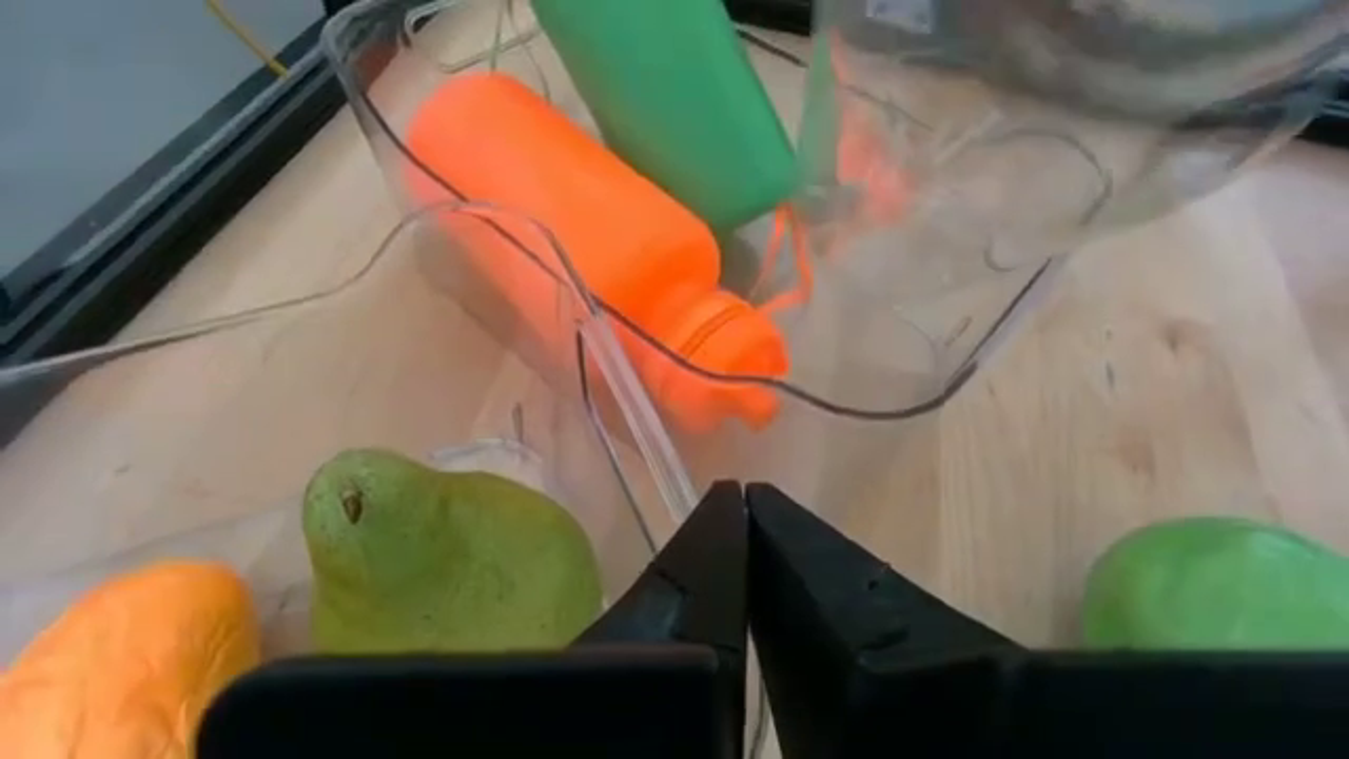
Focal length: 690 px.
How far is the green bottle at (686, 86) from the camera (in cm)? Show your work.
True size: about 6.8 cm
Edges: (600, 134), (748, 52)
Size in pixels = sqrt((748 - 600)^2 + (134 - 52)^2) = 169 px
Distance from the camera = focal length * true size / size in pixels = 690 * 6.8 / 169 = 27.8 cm
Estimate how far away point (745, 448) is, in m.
0.281
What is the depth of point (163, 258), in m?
0.305
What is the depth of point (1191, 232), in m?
0.384
